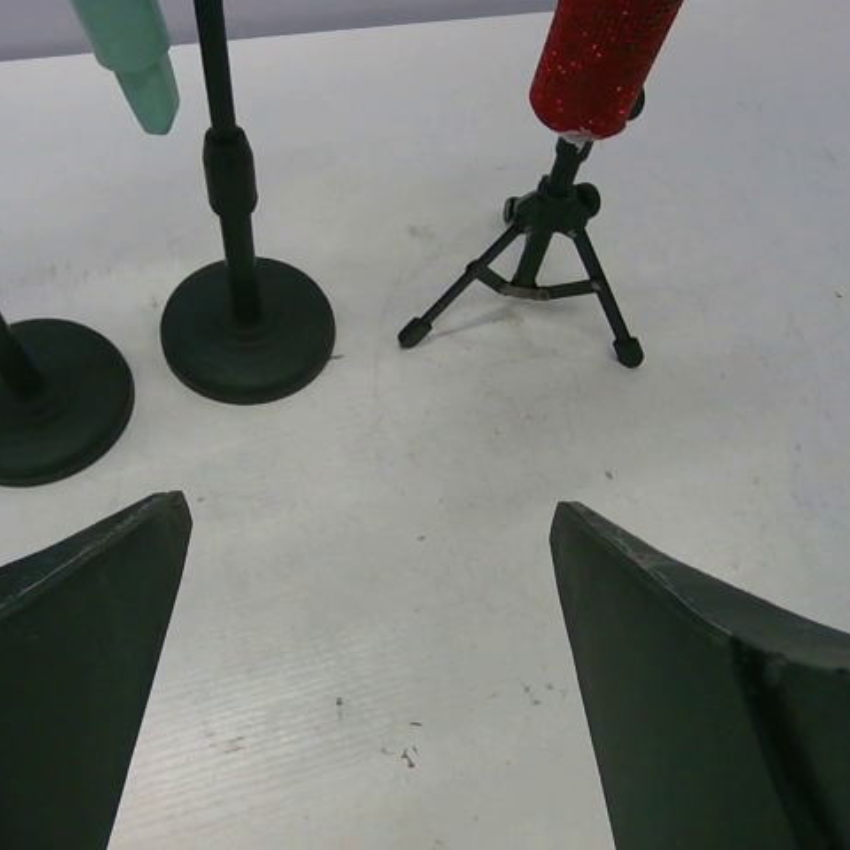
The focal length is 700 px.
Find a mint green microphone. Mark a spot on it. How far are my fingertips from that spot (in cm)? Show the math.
Where the fingertips would meet: at (366, 513), depth ≈ 14.9 cm
Mint green microphone: at (128, 30), depth ≈ 26.8 cm
Forward = object depth − fingertip depth = 26.8 − 14.9 = 11.9 cm
Right of the fingertips ≈ -9.7 cm
Down from the fingertips ≈ -17.4 cm
Distance = √(forward² + right² + down²) = √(11.9² + (-9.7)² + (-17.4)²) = 23.2 cm
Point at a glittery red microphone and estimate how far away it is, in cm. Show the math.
Position in the image: (602, 43)
Edge pixels: (547, 36), (644, 79)
Size in the image = √((644 − 547)² + (79 − 36)²) = 106 px
Actual size ≈ 3.7 cm
Depth = focal length × actual size ÷ size in the image = 700 × 3.7 ÷ 106 = 24.4 cm
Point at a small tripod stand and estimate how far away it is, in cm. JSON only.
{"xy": [560, 208], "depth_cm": 39.4}
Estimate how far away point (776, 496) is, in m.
0.424
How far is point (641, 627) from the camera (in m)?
0.097
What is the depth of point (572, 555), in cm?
13.3
